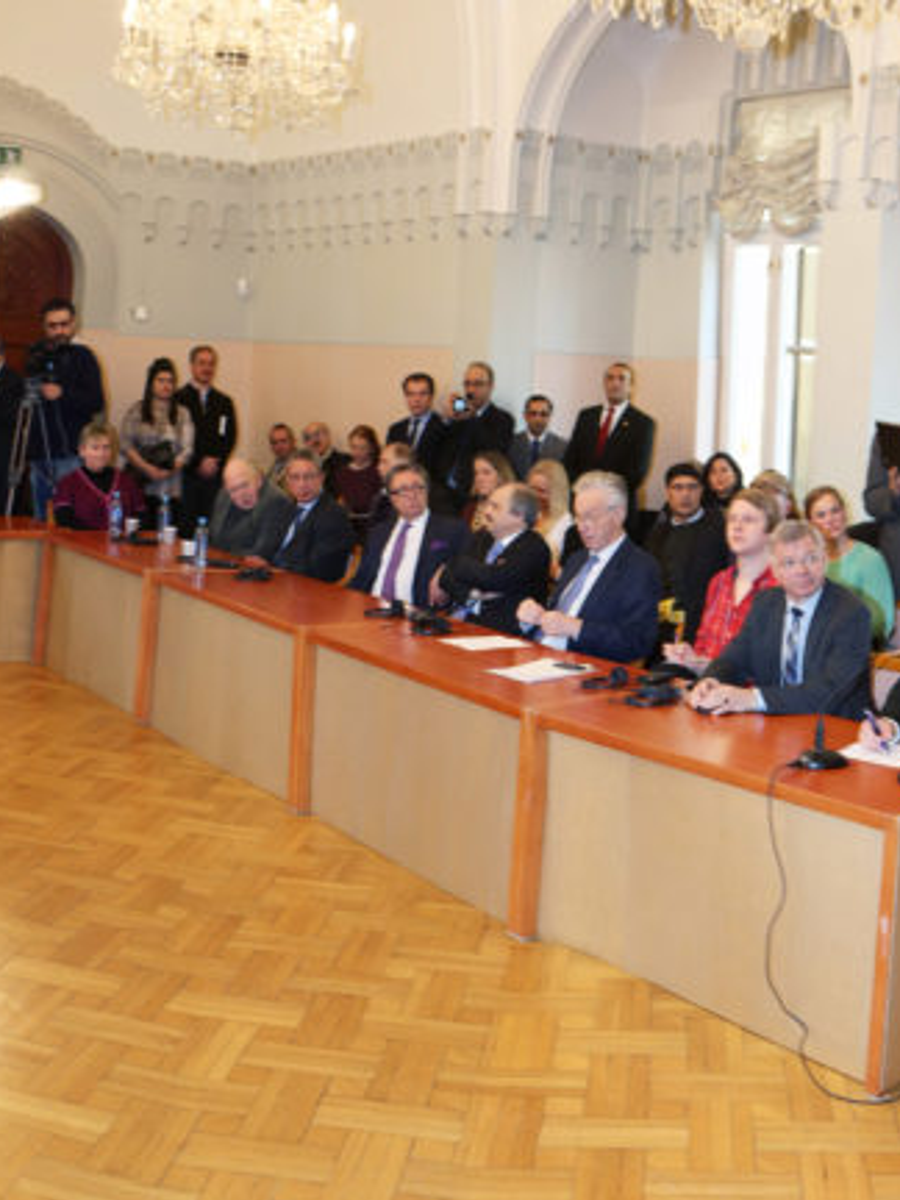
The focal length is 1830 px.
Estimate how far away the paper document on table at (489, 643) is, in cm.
671.9
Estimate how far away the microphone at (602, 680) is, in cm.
592.2
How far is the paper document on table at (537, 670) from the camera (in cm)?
615.2
